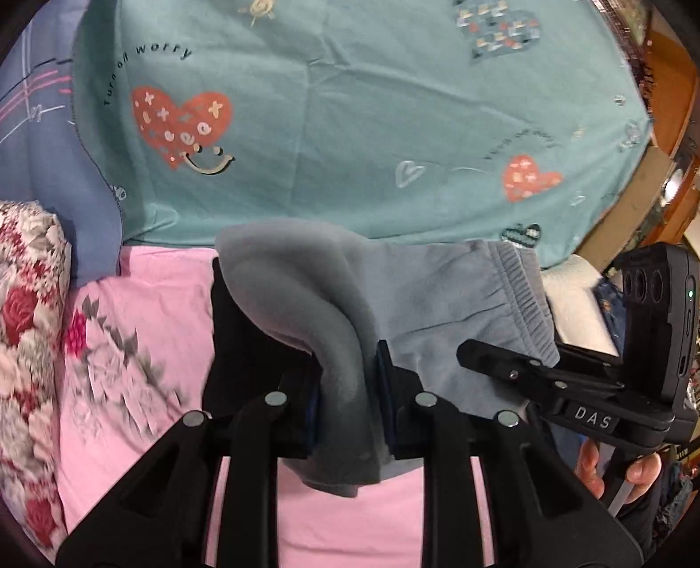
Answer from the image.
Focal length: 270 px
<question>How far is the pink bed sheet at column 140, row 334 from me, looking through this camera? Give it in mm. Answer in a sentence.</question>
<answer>Seen from the camera, the pink bed sheet at column 140, row 334 lies at a depth of 294 mm.</answer>
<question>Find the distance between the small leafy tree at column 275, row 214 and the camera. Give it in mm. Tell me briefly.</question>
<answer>I don't see a small leafy tree.</answer>
